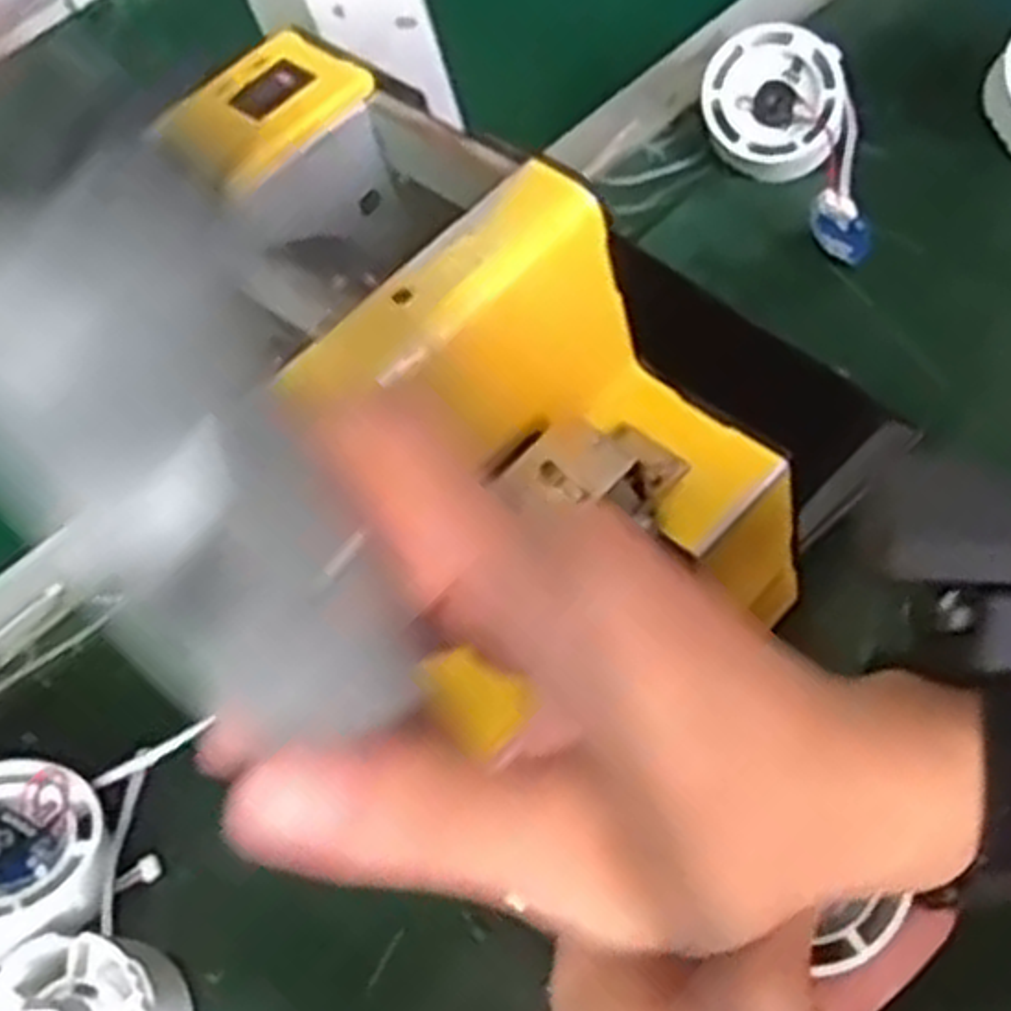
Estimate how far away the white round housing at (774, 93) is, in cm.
50.4
